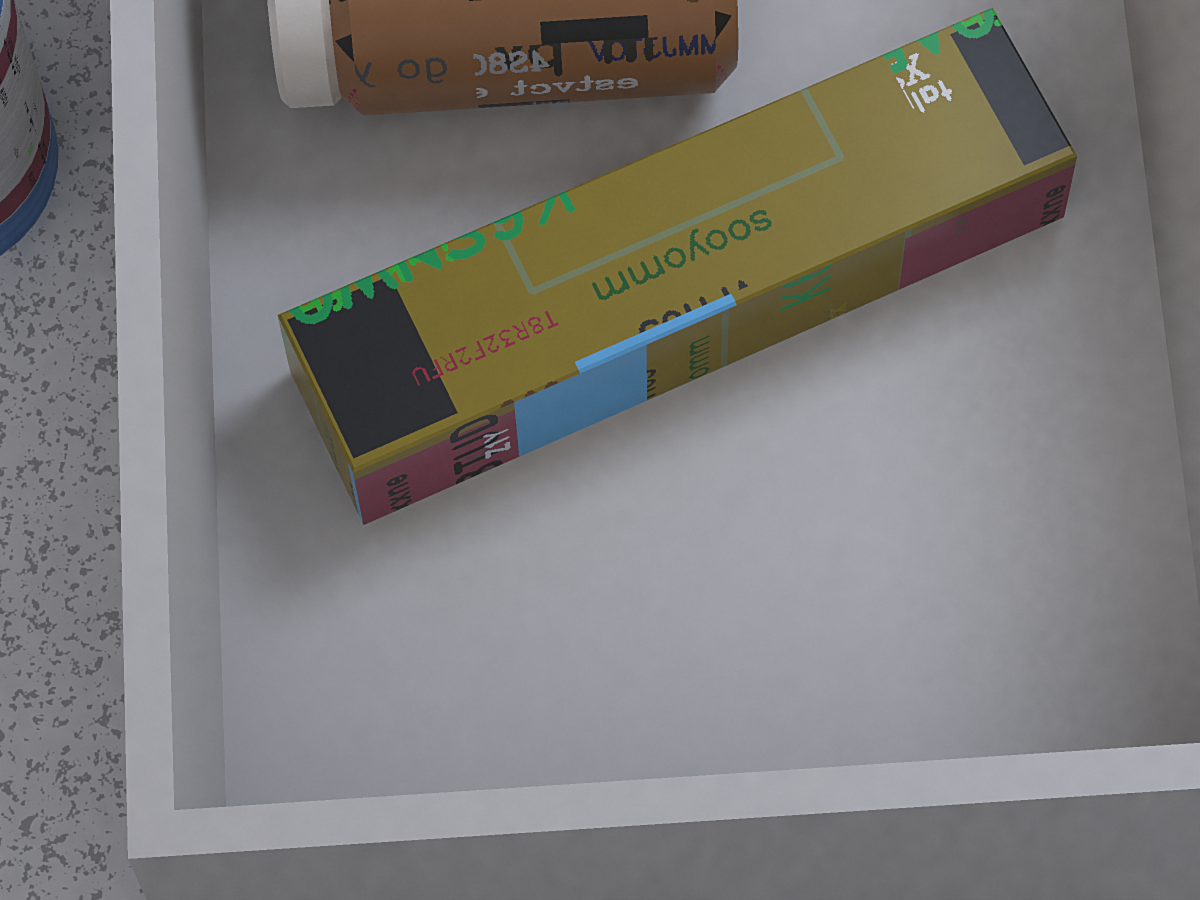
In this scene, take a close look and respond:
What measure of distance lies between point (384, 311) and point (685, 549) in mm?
95

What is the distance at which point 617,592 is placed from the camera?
3.259 ft

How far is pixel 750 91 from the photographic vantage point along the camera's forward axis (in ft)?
3.423

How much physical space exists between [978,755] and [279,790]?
6.67 inches

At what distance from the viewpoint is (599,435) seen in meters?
1.009

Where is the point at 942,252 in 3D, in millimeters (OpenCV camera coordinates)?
(86, -50, 1012)

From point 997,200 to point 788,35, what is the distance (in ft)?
0.279

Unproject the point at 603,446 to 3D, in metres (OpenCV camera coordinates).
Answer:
(0.001, -0.001, 1.008)

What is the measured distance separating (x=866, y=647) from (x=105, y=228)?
224 mm

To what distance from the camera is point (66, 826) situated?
38.45 inches

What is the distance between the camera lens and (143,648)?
0.866 meters

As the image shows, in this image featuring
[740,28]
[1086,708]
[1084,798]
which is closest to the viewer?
[1084,798]

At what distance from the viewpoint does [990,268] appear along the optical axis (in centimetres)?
102.4

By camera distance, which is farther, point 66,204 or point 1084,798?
point 66,204

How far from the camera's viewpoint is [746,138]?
0.997m

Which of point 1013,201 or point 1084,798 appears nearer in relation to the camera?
point 1084,798

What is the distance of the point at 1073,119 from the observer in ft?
3.408
